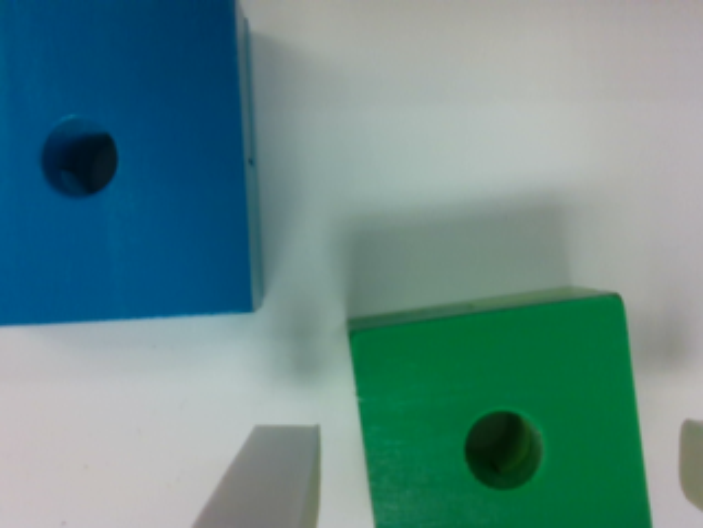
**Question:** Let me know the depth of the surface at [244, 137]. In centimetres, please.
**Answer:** Roughly 14.8 centimeters from the viewpoint.

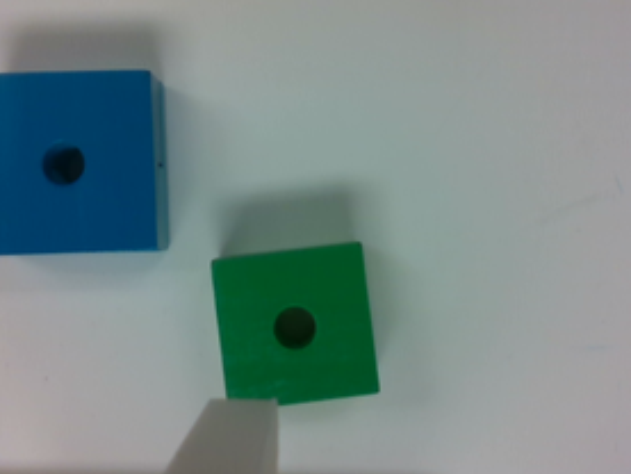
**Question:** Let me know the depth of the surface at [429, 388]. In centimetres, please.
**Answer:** Roughly 30.0 centimeters from the viewpoint.

